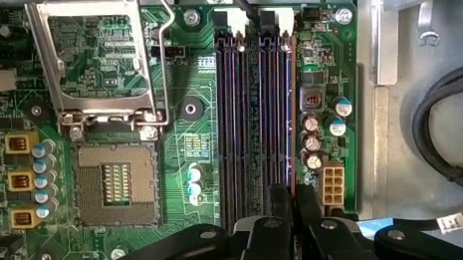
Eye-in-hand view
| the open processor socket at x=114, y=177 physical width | 3.9 cm. |
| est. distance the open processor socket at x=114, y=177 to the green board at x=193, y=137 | 4.4 cm. |
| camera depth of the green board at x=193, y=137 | 19.2 cm. |
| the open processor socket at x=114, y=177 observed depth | 19.2 cm. |
